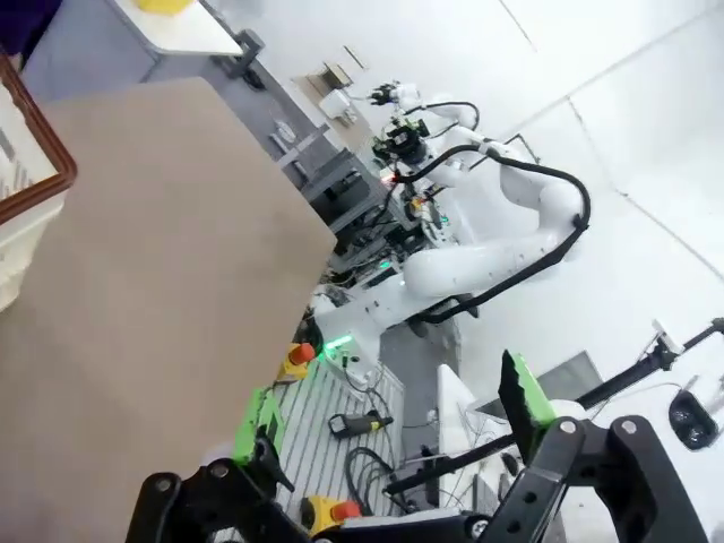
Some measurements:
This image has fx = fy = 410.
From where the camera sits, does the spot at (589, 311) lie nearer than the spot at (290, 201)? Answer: no
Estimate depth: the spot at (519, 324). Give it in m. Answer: about 3.72 meters
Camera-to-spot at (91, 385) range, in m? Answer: about 0.37 meters
